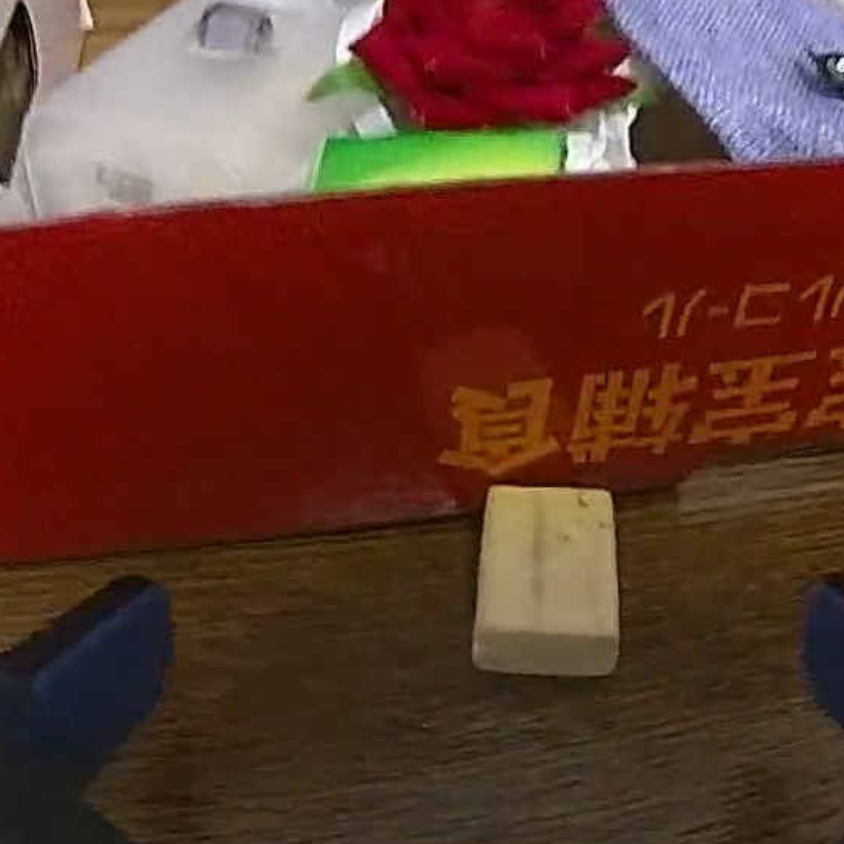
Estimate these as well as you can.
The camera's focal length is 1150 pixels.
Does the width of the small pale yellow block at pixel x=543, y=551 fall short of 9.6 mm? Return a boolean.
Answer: False
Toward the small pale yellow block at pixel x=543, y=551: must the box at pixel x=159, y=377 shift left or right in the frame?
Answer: right
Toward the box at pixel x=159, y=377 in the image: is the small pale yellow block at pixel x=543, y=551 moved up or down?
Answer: up
